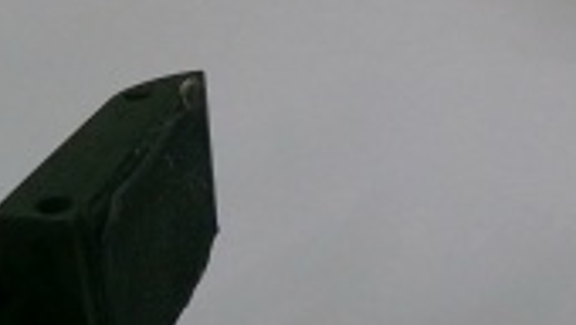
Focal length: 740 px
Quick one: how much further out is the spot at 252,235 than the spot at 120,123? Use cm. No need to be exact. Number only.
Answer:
13
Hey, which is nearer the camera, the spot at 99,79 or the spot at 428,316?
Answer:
spot at 428,316
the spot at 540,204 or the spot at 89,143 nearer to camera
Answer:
spot at 89,143
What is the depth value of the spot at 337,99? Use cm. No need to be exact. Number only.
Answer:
26
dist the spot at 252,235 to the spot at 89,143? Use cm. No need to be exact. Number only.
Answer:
13
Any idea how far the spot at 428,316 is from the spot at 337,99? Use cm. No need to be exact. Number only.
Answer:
9
